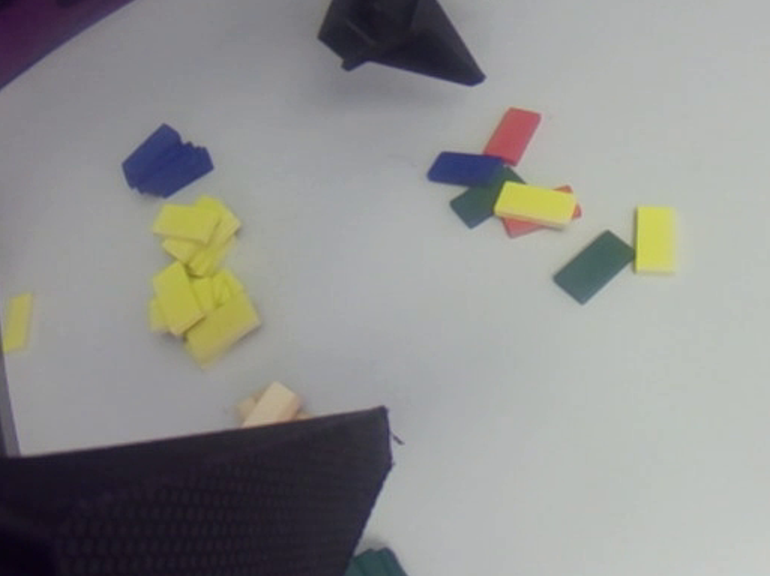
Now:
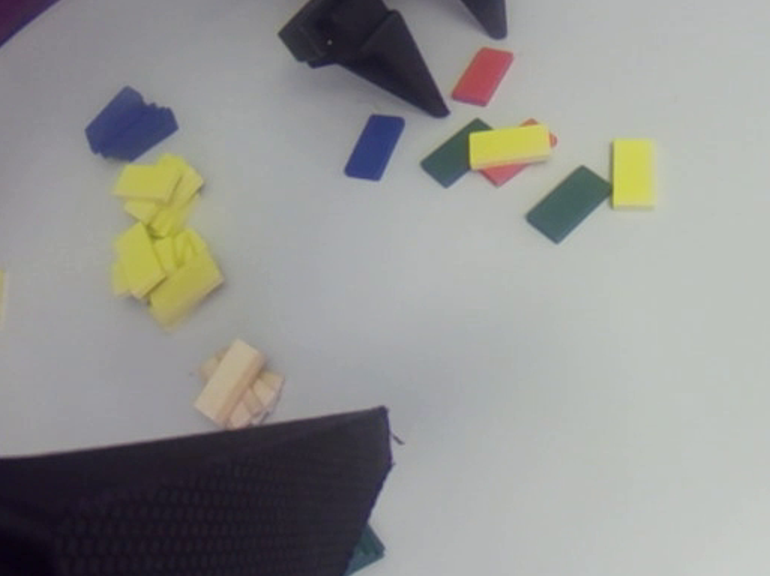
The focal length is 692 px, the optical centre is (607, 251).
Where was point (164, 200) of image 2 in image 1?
[202, 241]
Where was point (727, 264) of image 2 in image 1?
[741, 329]
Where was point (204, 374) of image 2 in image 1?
[240, 413]
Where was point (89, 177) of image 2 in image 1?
[125, 211]
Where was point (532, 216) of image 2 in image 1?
[558, 277]
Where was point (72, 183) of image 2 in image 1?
[107, 214]
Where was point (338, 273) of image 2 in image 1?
[372, 323]
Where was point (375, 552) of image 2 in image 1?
out of view
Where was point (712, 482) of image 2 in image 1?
[721, 532]
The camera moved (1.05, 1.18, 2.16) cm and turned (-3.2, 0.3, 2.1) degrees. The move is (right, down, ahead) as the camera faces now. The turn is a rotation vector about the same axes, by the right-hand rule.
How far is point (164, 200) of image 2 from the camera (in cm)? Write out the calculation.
Match in image 1: (202, 241)
Lens distortion: too large to triangulate
Depth by eye ≈ 31.2 cm
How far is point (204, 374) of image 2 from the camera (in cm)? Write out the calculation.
Match in image 1: (240, 413)
Lens distortion: too large to triangulate
Depth by eye ≈ 28.9 cm
